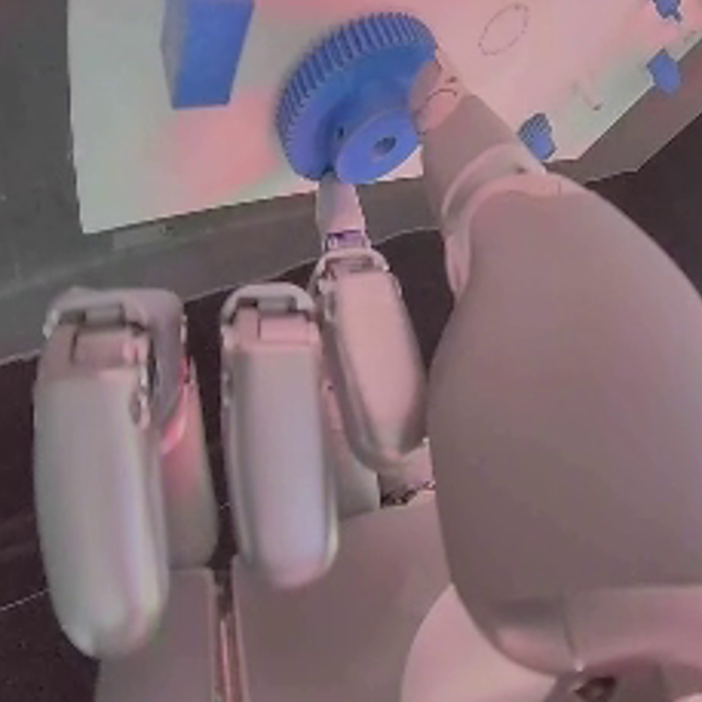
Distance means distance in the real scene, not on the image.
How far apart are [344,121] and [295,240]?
0.356ft

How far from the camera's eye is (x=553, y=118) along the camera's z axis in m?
0.23

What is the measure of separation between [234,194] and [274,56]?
5.7 cm

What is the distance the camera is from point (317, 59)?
0.349 feet

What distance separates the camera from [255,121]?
124 millimetres

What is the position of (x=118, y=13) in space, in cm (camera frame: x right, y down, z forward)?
(-5.5, -5.5, 7.3)

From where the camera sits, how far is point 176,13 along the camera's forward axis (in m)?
0.06

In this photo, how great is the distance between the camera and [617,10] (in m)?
0.14

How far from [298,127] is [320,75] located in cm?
1.5

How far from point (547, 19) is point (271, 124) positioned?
0.390 feet

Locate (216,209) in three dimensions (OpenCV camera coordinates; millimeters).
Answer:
(-57, -44, 165)

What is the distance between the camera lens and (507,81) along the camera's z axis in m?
0.17

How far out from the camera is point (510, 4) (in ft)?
0.40

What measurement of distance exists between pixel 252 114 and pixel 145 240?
0.224 ft

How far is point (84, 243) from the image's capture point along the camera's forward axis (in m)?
0.14

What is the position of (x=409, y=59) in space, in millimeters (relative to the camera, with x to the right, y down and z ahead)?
(15, -70, 111)

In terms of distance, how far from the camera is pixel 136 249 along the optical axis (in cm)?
16.0

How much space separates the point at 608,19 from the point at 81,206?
0.24 m
